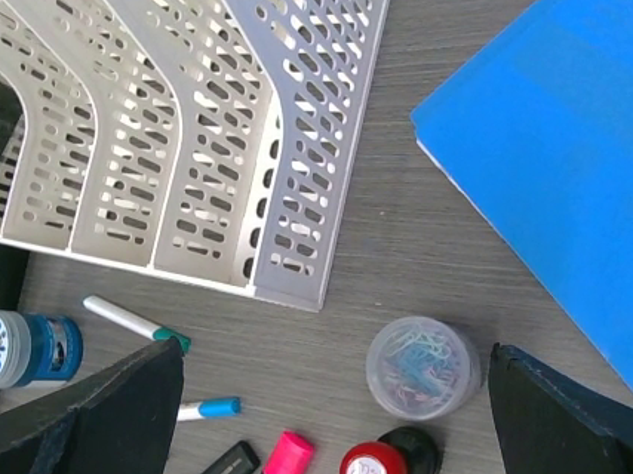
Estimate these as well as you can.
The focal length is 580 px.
Sideways move to line up with the blue folder, please. A rough figure will do.
Right by 0.17 m
how much further forward from fingertips to the blue folder
A rough figure will do.
0.21 m
